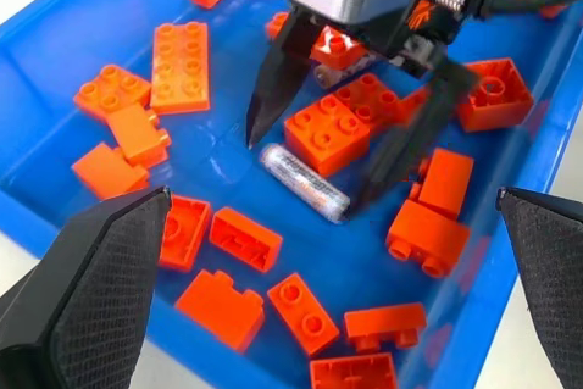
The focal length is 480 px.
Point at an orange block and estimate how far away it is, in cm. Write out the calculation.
Pixel: (304, 314)
Opposite edges: (280, 281), (325, 345)
Span in the image = sqrt((325 - 280)^2 + (345 - 281)^2) = 78 px
Physical span ≈ 2.9 cm
Distance from the camera = focal length * physical span / span in the image = 480 * 2.9 / 78 = 17.8 cm
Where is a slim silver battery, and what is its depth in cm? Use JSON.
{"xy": [276, 159], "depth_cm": 22.5}
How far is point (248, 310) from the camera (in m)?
0.18
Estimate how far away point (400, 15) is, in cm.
17.1
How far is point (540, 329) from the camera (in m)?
0.09
